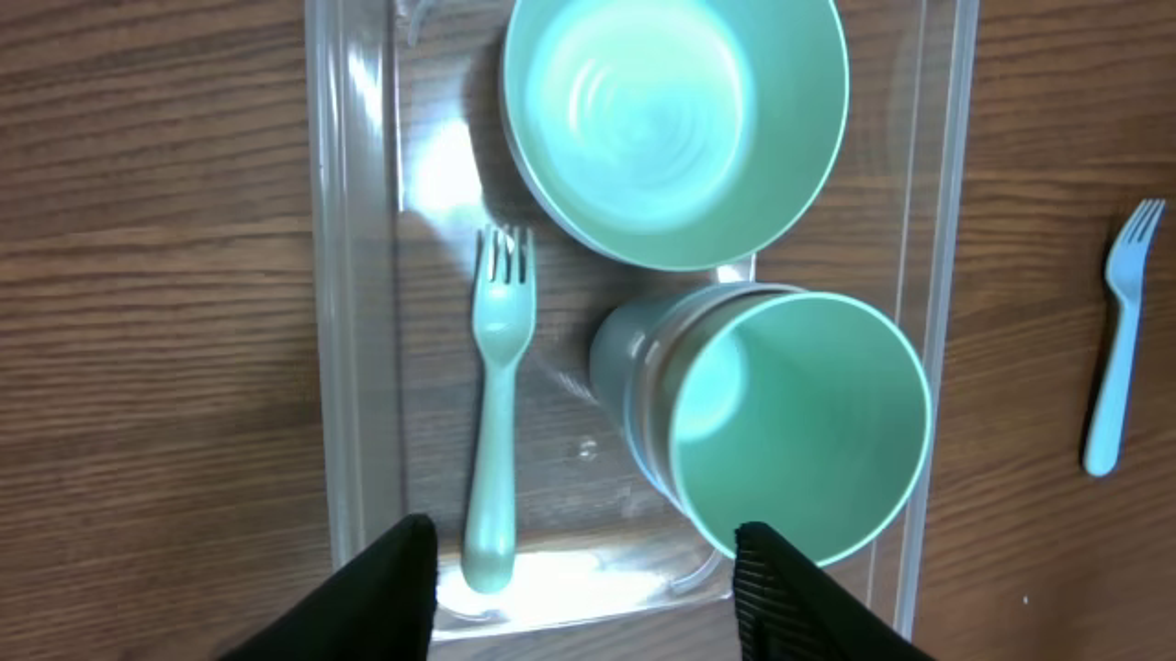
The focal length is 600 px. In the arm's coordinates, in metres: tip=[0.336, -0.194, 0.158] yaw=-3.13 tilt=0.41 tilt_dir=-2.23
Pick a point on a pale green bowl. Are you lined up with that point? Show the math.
Pale green bowl: pixel (675, 98)
Spot straight below the gripper: (488, 363)
Gap right in the picture ≈ 0.074 m
Gap up in the picture ≈ 0.107 m
Picture right, in the arm's axes = (cos(yaw), sin(yaw)) = (cos(-3.13), sin(-3.13)) = (-1.000, -0.012)
Picture up, in the arm's axes = (-sin(yaw), cos(yaw)) = (0.012, -1.000)
Move = gap right × picture right + gap up × picture up = 0.074 × (-1.000, -0.012) + 0.107 × (0.012, -1.000) = (-0.073, -0.108) m
Target = tip + move = (0.336, -0.194) + (-0.073, -0.108) = (0.263, -0.302) m
Length of the move = √((-0.073)² + (-0.108)²) = 0.130 m
Lined up (within 0.02 m)? 0.130 ≥ 0.02, so no
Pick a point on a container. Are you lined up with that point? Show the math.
Container: pixel (414, 175)
Spot straight below the gripper: (488, 363)
Gap right in the picture ≈ -0.027 m
Gap up in the picture ≈ 0.075 m
Picture right, in the arm's axes = (cos(yaw), sin(yaw)) = (cos(-3.13), sin(-3.13)) = (-1.000, -0.012)
Picture up, in the arm's axes = (-sin(yaw), cos(yaw)) = (0.012, -1.000)
Move = gap right × picture right + gap up × picture up = -0.027 × (-1.000, -0.012) + 0.075 × (0.012, -1.000) = (0.028, -0.075) m
Target = tip + move = (0.336, -0.194) + (0.028, -0.075) = (0.364, -0.269) m
Length of the move = √(0.028² + (-0.075)²) = 0.080 m
Lined up (within 0.02 m)? 0.080 ≥ 0.02, so no
